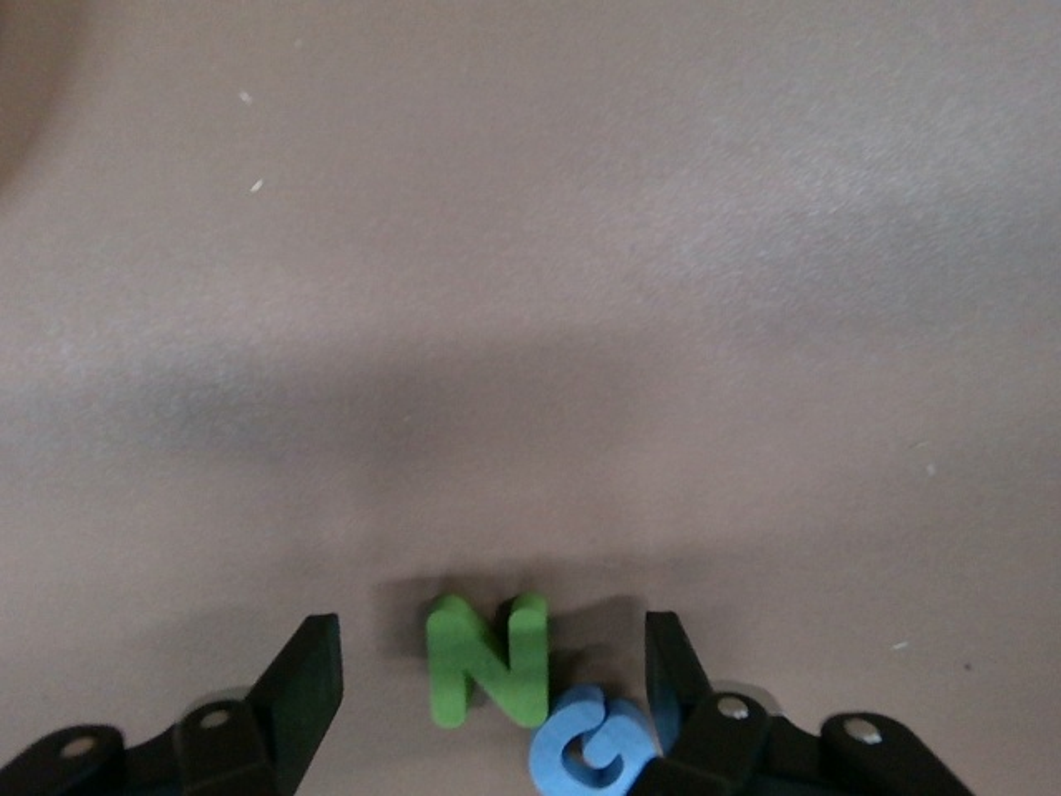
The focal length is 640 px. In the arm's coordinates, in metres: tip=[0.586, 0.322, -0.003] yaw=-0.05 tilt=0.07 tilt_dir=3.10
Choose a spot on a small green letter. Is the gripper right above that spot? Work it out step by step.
Small green letter: pixel (466, 655)
Where the gripper would land: (492, 634)
Offset right in the image ~ -0.005 m
Offset up in the image ~ -0.002 m
Image right, in the arm's axes = (cos(yaw), sin(yaw)) = (cos(-0.05), sin(-0.05)) = (0.999, -0.050)
Image up, in the arm's axes = (-sin(yaw), cos(yaw)) = (0.050, 0.999)
Move = offset right * image right + offset up * image up = -0.005 * (0.999, -0.050) + (-0.002) * (0.050, 0.999) = (-0.005, -0.002) m
Target = tip + move = (0.586, 0.322) + (-0.005, -0.002) = (0.581, 0.320) m
Distance to move = sqrt((-0.005)**2 + (-0.002)**2) = 0.005 m
Lined up (within 0.02 m)? 0.005 < 0.02, so yes
